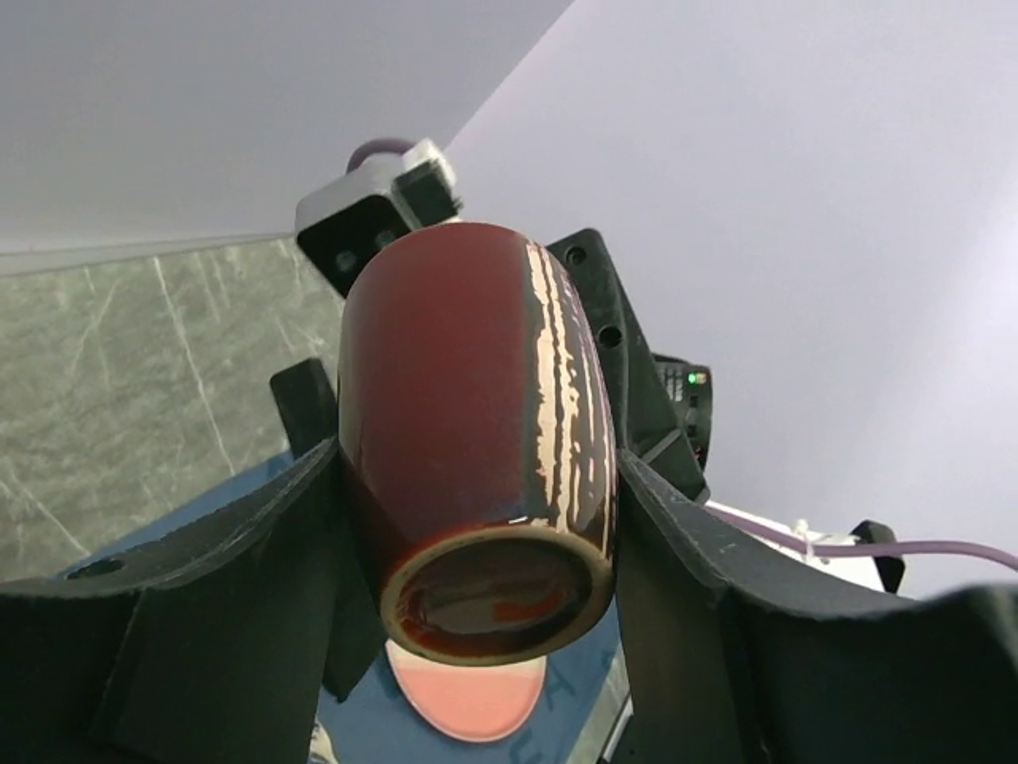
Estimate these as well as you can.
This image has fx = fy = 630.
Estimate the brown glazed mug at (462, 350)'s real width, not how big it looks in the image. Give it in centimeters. Roughly 5.4 centimeters.
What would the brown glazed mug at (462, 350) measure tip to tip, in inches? Roughly 3.8 inches.
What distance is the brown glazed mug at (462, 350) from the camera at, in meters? Roughly 0.120 meters.
